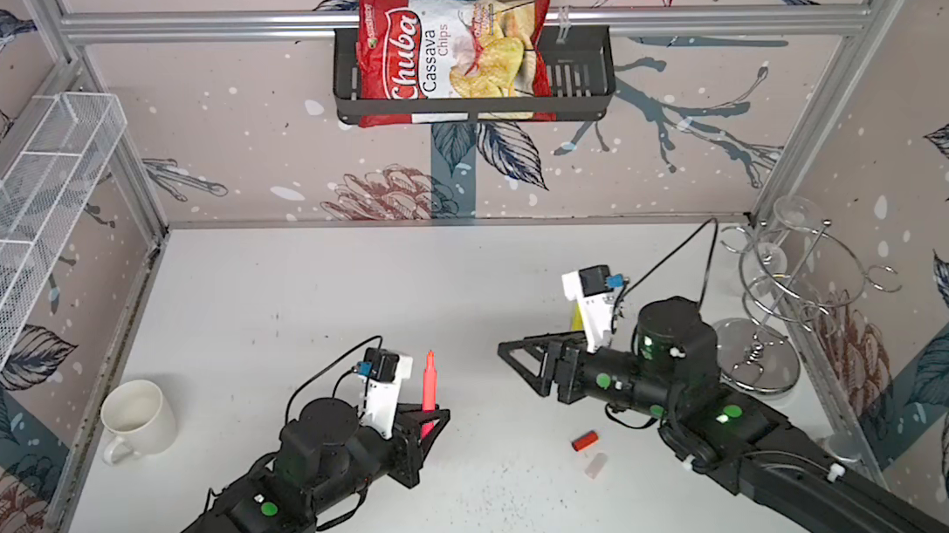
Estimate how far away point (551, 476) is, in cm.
90.9
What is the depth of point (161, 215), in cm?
125.7
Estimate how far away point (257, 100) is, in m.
1.078
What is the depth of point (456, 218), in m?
1.279
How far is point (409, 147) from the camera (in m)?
1.144
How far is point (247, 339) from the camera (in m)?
1.068
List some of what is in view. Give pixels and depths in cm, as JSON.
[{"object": "white ceramic mug", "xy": [140, 419], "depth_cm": 87.4}, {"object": "red cassava chips bag", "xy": [410, 46], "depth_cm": 89.1}, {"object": "chrome spiral glass holder", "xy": [787, 272], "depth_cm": 98.2}, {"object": "aluminium frame crossbar", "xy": [74, 23], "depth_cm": 93.7}]
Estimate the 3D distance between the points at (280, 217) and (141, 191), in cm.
25.8
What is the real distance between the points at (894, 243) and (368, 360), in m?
0.785
